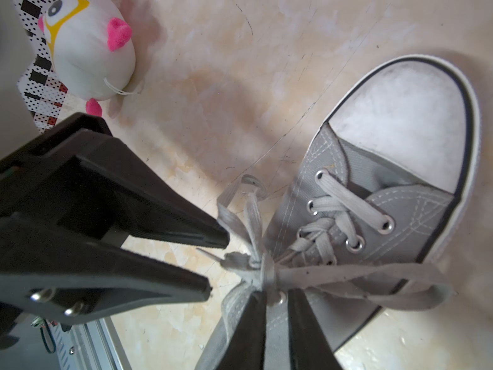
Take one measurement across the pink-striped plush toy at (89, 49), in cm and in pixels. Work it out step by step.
True size: about 10.7 cm
Endpoints: (56, 72), (127, 24)
Apparent size = sqrt((127 - 56)^2 + (72 - 24)^2) = 86 px
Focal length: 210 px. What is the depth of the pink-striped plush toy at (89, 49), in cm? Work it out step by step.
Distance = focal length * true size / apparent size = 210 * 10.7 / 86 = 26.1 cm
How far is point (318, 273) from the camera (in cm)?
10.4
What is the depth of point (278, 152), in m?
0.181
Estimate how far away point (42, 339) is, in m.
0.348
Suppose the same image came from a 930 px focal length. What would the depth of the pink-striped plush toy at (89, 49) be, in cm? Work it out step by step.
Distance = focal length * true size / apparent size = 930 * 10.7 / 86 = 115.7 cm
